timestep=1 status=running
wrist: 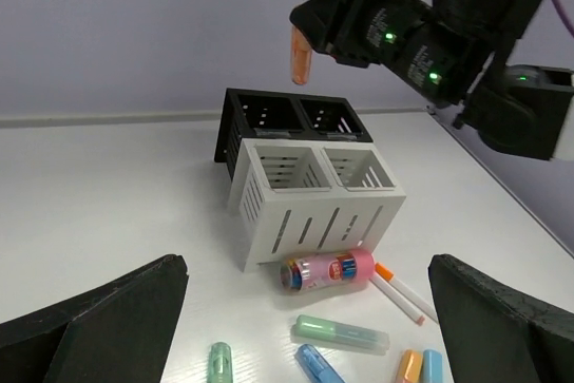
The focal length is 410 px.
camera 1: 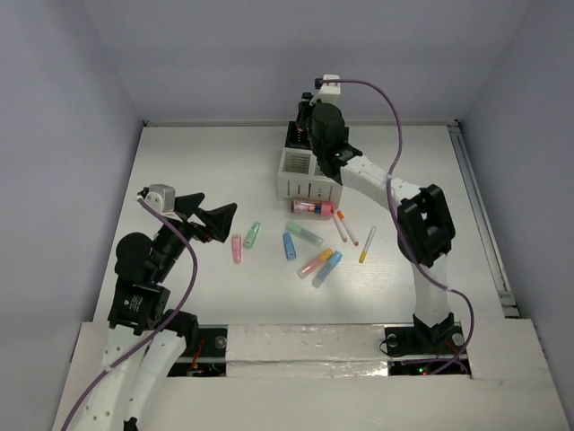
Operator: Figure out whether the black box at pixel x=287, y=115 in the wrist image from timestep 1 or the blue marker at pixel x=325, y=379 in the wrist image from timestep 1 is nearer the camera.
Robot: the blue marker
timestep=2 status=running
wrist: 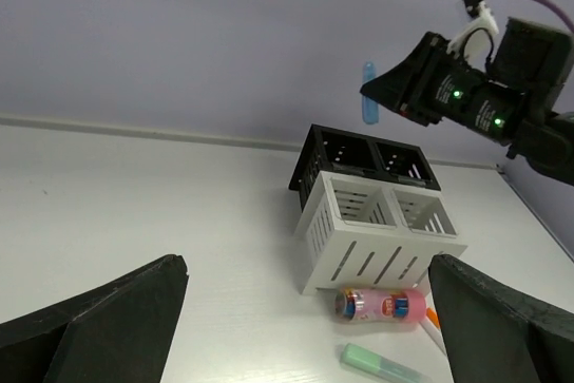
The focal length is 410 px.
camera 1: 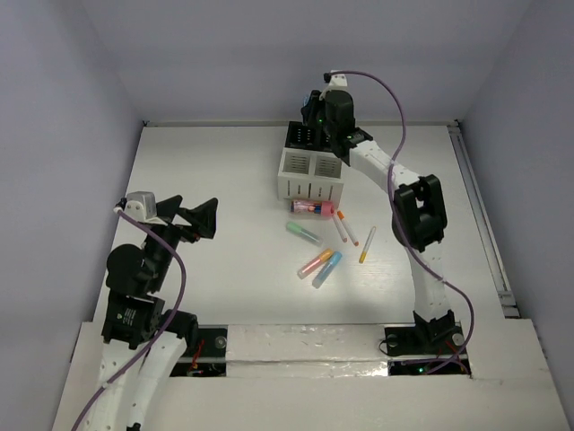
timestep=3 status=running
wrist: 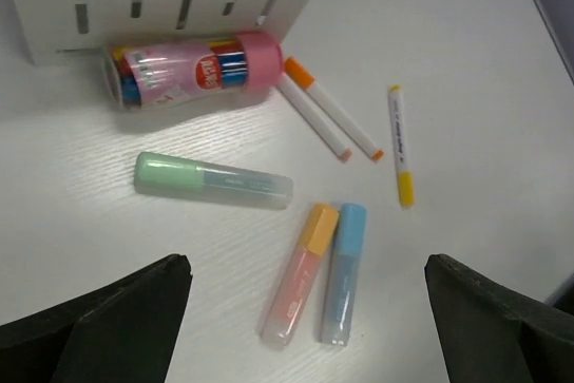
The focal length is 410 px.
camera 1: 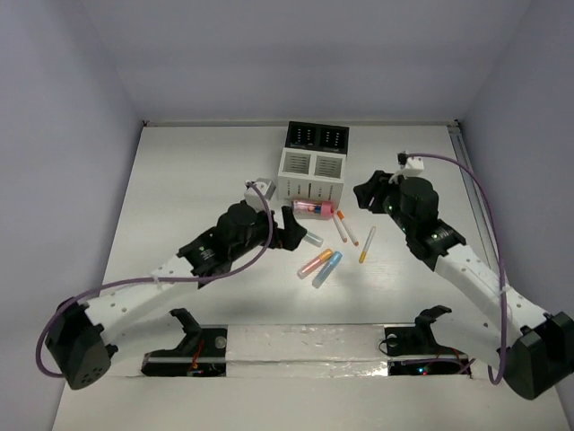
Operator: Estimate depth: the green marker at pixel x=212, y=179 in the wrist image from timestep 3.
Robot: 0.302 meters
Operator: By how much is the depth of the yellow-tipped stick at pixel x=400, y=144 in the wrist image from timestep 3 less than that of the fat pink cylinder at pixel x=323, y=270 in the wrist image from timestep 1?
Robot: 0.107 meters
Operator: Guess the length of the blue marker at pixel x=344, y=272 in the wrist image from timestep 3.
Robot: 0.116 meters
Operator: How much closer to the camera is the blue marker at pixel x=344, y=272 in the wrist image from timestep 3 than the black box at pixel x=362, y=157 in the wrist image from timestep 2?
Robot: 0.297 meters
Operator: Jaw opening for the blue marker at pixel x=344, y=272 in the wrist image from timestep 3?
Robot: 0.024 meters
